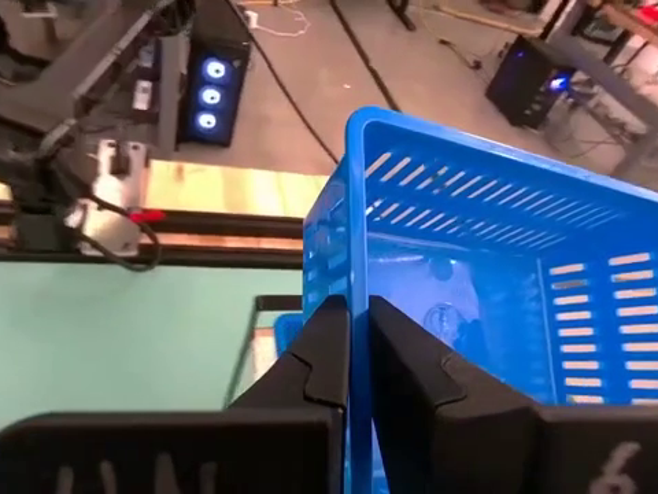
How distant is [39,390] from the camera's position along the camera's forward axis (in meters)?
0.369

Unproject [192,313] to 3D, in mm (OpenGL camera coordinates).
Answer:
(-141, -68, -459)

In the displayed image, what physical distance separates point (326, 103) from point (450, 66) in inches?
55.83

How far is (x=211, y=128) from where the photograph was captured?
201.2 cm

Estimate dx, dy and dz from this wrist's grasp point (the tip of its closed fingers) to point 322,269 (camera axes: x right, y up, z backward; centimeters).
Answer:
(-1.1, 1.1, -2.5)

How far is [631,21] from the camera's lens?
2.827m

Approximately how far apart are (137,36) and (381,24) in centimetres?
370.2

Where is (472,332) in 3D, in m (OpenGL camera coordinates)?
(0.061, -0.037, -0.193)

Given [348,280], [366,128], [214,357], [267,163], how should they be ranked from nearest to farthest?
1. [348,280]
2. [366,128]
3. [214,357]
4. [267,163]

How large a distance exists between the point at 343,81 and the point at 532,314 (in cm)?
279.2

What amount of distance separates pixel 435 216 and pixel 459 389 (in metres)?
0.123

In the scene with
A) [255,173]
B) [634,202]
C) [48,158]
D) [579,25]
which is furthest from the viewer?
[579,25]

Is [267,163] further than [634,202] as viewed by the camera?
Yes

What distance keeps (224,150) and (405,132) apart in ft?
6.624

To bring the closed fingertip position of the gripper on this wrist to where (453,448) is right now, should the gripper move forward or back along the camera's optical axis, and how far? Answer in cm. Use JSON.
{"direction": "back", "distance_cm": 5.4}

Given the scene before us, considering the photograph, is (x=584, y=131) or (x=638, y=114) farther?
(x=584, y=131)

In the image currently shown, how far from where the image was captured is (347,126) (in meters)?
0.122

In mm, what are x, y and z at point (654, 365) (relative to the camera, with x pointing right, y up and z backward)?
(130, -47, -179)

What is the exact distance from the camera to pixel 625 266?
193 millimetres

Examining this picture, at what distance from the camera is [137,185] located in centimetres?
55.1

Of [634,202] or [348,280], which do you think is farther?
[634,202]

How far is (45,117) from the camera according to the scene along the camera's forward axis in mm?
357

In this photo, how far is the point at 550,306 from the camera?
21.6 centimetres

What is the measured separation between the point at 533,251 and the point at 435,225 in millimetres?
65

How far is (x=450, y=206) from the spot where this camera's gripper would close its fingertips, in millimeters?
84

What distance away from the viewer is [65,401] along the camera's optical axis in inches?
14.53

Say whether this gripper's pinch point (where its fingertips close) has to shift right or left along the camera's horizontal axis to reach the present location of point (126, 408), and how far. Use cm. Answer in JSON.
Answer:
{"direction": "left", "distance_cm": 18.3}
